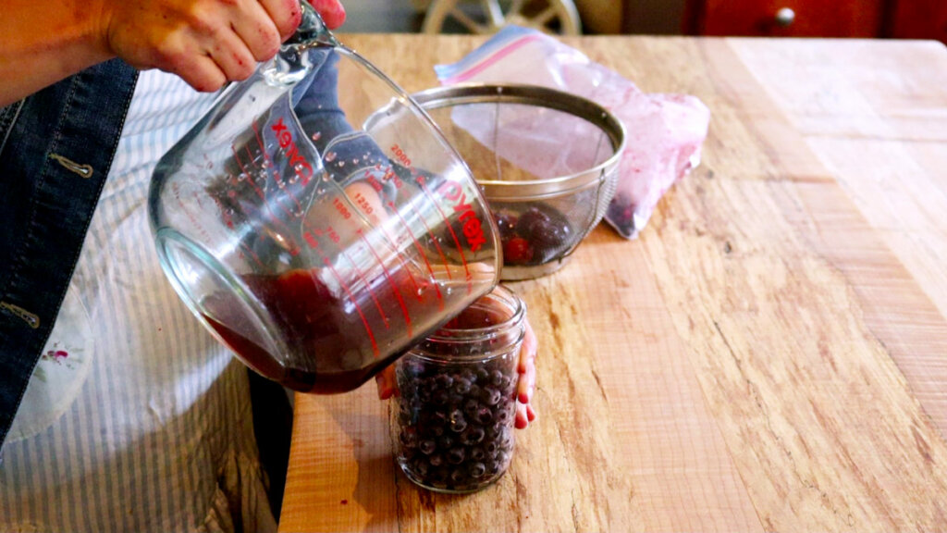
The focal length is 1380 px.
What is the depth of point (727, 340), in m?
0.988
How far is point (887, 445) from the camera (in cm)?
88.5
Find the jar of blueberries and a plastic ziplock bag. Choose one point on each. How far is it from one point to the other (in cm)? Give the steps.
Jar of blueberries: at (461, 396), depth: about 81.5 cm
Plastic ziplock bag: at (637, 110), depth: about 118.9 cm
Offset in the image plane: about 25.8 cm
Depth offset = 118.9 - 81.5 = 37.4 cm
Distance = sqrt(offset in the image plane^2 + depth offset^2) = sqrt(25.8^2 + 37.4^2) = 45.4 cm
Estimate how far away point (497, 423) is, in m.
0.829
